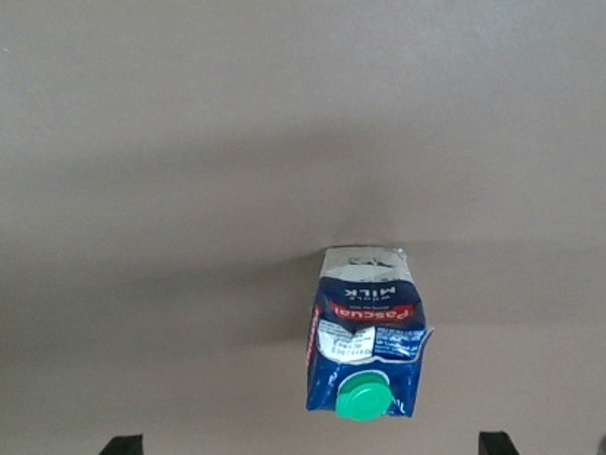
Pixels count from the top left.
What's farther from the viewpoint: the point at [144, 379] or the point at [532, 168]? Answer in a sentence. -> Between the point at [144, 379] and the point at [532, 168], the greater distance from the camera belongs to the point at [144, 379].
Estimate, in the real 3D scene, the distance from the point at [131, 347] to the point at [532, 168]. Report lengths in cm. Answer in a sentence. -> The real-world distance between the point at [131, 347] and the point at [532, 168] is approximately 42.3 cm.
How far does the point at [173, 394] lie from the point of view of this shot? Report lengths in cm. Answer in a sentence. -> The camera is separated from the point at [173, 394] by 59.0 cm.
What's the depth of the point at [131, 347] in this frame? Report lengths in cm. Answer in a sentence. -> The point at [131, 347] lies at roughly 58.1 cm from the camera.
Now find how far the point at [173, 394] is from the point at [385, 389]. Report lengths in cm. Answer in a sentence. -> The real-world distance between the point at [385, 389] and the point at [173, 394] is approximately 32.4 cm.
